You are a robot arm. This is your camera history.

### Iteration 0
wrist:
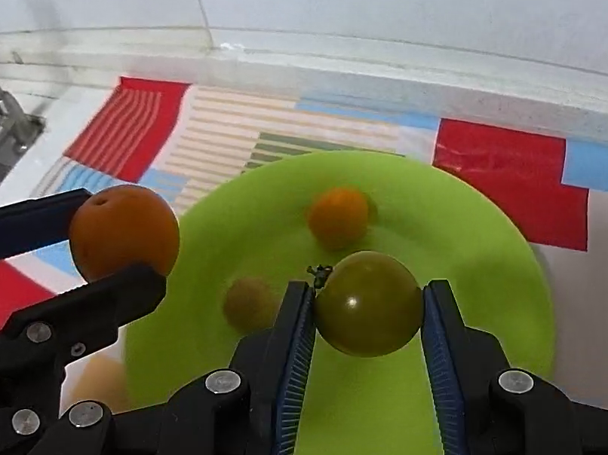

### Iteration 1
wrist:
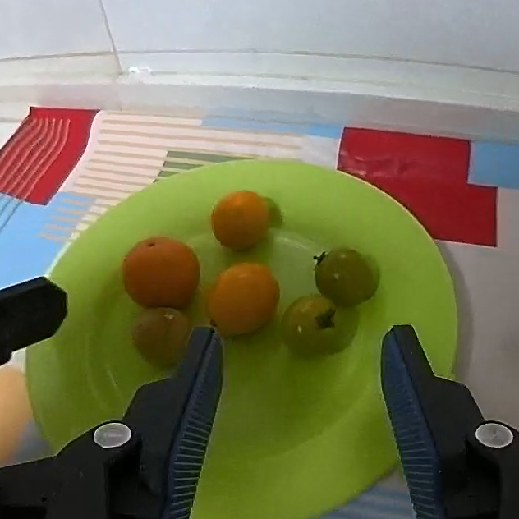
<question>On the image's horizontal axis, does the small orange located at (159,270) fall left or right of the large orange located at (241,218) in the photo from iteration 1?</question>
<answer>Left</answer>
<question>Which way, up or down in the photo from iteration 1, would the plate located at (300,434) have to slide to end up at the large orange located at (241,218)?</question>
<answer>Up</answer>
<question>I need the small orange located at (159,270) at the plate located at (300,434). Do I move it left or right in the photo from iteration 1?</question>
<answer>Right</answer>
